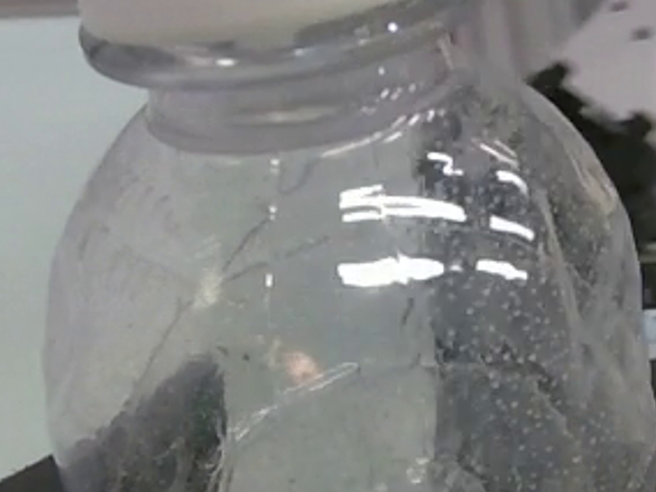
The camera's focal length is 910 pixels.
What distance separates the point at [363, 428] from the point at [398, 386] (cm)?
About 0.4 cm
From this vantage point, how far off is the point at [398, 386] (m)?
About 0.075 m
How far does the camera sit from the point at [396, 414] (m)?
About 0.075 m
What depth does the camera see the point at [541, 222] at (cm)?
About 8.2 cm
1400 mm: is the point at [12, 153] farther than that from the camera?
No
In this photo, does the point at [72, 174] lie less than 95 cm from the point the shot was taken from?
Yes
